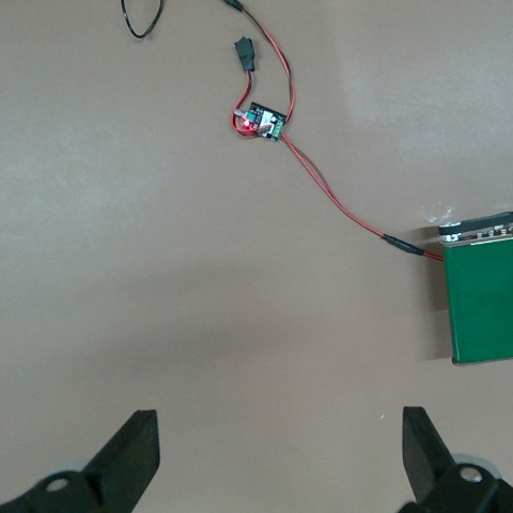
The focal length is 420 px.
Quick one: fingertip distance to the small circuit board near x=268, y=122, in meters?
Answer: 0.438 m
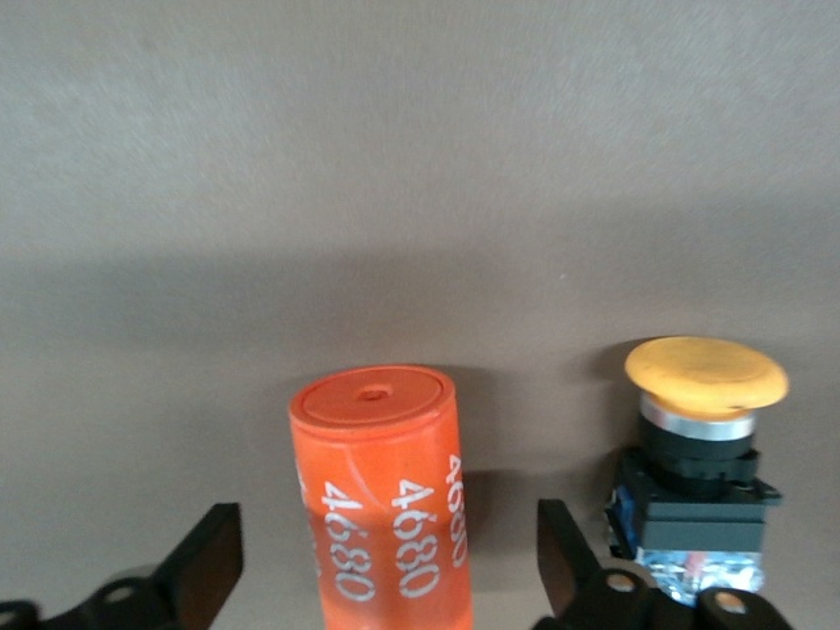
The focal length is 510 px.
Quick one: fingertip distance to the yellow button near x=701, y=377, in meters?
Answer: 0.101 m
